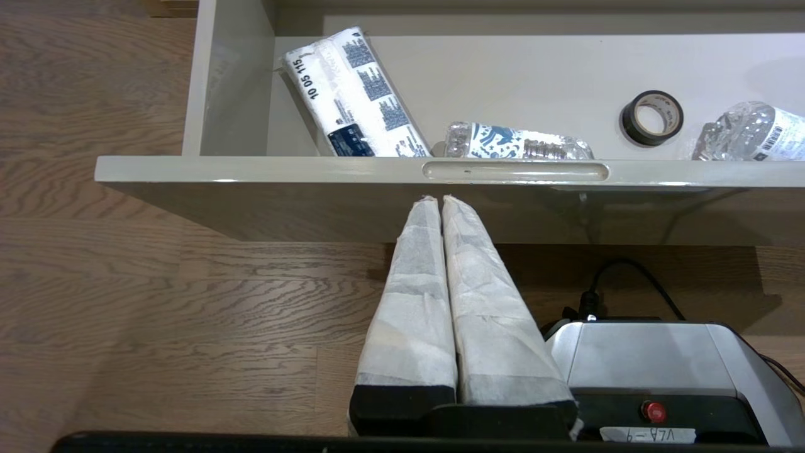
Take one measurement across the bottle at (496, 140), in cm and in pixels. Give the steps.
Actual size ≈ 15.3 cm
Endpoints: (445, 139), (586, 143)
Apparent size = √((586 − 445)² + (143 − 139)²) = 141 px
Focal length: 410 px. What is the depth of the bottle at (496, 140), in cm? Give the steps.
Distance = focal length × actual size ÷ apparent size = 410 × 15.3 ÷ 141 = 44.5 cm
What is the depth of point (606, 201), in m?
0.288
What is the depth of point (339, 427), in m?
0.788
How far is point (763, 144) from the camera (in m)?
0.421
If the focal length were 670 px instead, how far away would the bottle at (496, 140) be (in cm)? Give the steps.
Distance = focal length × actual size ÷ apparent size = 670 × 15.3 ÷ 141 = 72.7 cm
